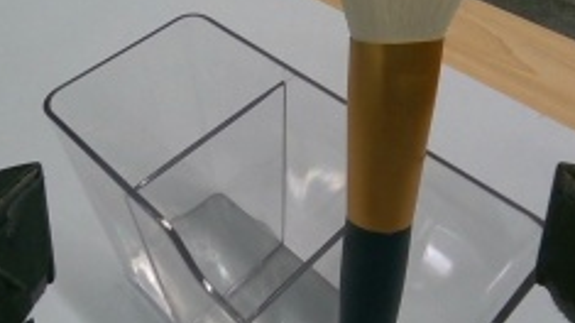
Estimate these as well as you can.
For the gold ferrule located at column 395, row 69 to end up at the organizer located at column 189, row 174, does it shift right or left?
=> Left.
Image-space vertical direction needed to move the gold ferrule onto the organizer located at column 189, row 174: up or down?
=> Down.
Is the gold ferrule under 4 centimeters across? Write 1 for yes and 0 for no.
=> 1
